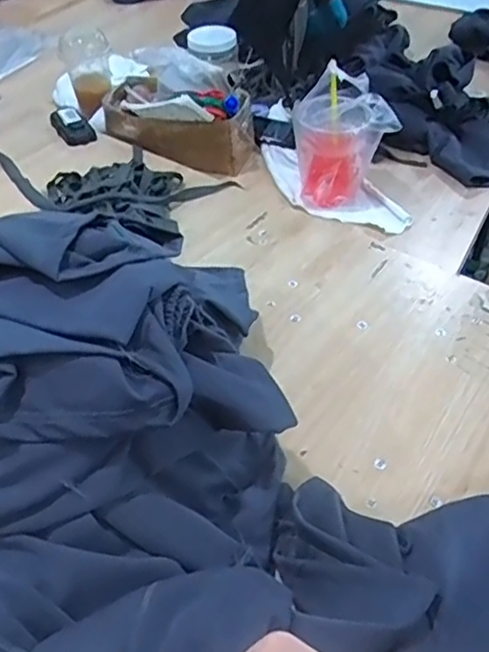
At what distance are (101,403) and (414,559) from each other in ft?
0.83

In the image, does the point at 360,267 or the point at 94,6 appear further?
the point at 94,6

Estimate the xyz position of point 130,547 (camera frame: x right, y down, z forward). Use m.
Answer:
(-0.085, 0.166, 0.482)

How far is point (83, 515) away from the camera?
1.564 ft

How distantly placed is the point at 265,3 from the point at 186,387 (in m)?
0.68

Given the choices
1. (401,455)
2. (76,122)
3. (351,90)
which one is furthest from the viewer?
(76,122)

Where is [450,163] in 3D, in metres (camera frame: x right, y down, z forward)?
(0.341, -0.269, 1.014)

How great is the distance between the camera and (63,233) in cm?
53.1

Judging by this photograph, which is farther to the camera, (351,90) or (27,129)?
(27,129)

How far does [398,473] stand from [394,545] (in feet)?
0.42

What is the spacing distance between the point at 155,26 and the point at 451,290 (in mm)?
1241

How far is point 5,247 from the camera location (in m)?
0.53

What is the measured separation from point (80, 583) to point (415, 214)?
27.55 inches

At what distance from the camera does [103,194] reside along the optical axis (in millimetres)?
837

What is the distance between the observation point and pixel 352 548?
47.6 centimetres

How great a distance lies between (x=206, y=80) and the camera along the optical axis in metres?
0.97

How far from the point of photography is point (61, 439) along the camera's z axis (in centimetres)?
46.8

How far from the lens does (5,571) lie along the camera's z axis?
43.9 centimetres

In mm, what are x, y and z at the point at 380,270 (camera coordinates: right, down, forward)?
(172, -70, 785)

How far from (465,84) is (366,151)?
0.32 m

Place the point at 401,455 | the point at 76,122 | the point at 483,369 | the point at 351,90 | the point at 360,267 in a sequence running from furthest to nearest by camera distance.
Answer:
1. the point at 76,122
2. the point at 351,90
3. the point at 360,267
4. the point at 483,369
5. the point at 401,455

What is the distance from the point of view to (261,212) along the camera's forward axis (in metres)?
0.87
